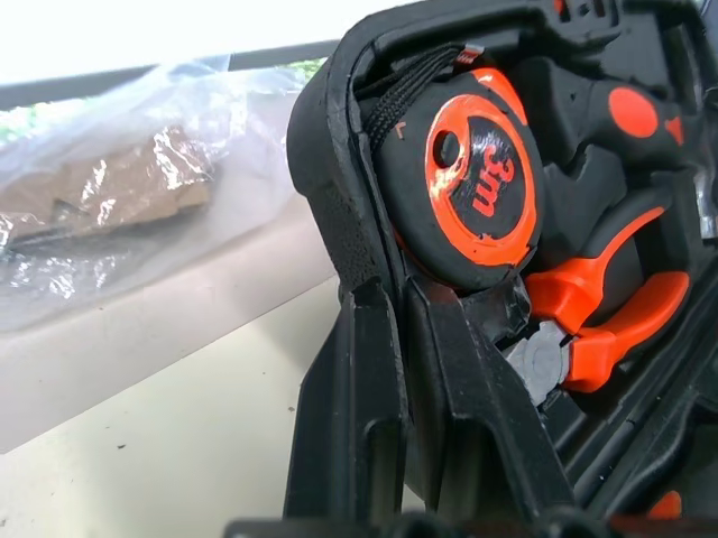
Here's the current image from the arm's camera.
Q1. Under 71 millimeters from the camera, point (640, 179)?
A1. No

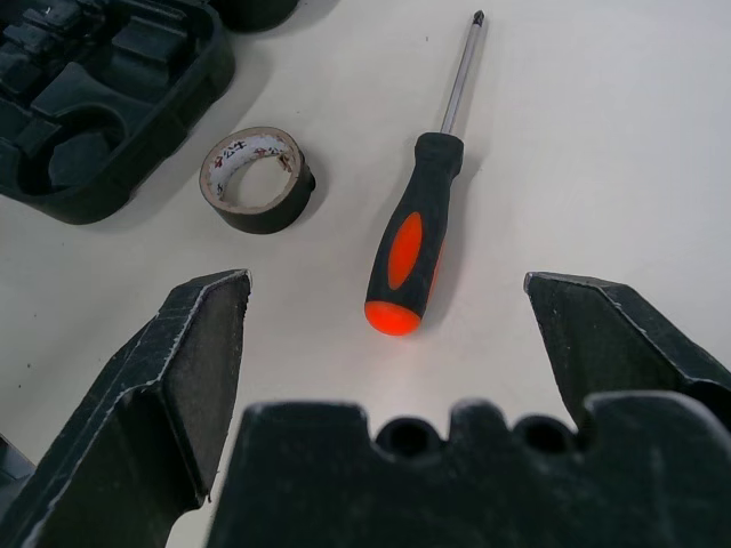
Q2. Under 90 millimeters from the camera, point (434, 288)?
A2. No

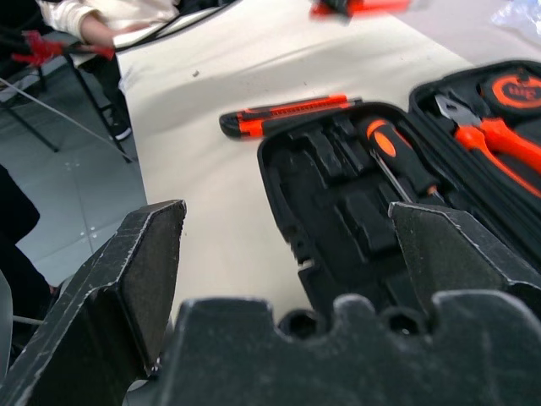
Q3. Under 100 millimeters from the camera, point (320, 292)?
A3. No

